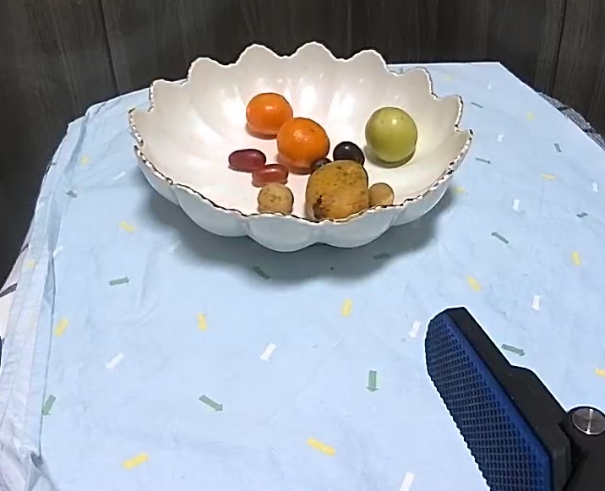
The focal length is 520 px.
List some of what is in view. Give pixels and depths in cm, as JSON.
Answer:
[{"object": "fruits", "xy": [301, 142], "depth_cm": 43.3}]

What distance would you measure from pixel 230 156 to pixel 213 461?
272 millimetres

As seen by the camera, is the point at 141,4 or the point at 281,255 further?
the point at 141,4

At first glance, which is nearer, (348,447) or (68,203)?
(348,447)

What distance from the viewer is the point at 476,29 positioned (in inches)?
26.40

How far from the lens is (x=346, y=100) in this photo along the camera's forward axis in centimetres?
51.4

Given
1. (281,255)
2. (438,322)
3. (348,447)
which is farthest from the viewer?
(281,255)

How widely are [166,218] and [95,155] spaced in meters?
0.129

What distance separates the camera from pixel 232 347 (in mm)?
321

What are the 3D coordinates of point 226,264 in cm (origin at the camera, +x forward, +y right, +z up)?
(37.7, -5.5, -1.4)

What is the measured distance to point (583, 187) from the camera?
0.441 m

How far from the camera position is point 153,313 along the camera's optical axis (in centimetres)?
33.8

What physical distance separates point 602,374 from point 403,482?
0.152 meters

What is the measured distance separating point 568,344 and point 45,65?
1.973 ft

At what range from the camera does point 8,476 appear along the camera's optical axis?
218 mm

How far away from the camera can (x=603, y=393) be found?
11.16 inches

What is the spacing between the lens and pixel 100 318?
33.0 centimetres

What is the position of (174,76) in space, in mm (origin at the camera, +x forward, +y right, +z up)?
(669, -173, 231)
